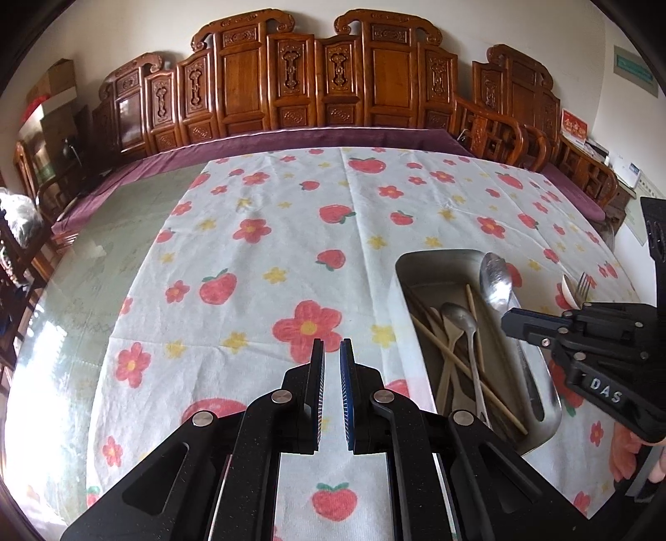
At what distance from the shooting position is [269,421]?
67 millimetres

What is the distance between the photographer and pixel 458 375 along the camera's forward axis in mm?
207

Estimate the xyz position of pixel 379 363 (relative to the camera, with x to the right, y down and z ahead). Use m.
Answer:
(0.044, 0.075, 0.228)

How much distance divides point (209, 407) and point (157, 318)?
13.7cm

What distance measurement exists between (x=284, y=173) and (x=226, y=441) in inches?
19.29

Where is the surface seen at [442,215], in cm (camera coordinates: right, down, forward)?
(17.7, -10.9, 37.7)

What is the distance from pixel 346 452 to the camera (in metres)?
0.176

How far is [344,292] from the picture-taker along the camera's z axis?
0.281m

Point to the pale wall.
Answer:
(583, 50)

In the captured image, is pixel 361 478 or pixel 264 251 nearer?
pixel 361 478

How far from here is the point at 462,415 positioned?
0.066 meters

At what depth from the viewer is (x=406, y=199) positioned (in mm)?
405

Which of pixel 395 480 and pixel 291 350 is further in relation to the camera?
pixel 291 350

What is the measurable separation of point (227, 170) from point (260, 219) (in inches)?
9.33

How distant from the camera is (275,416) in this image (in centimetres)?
7.0

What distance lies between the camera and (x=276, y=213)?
0.378 meters

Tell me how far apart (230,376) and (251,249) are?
17.3cm

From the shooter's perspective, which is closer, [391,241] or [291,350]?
[291,350]
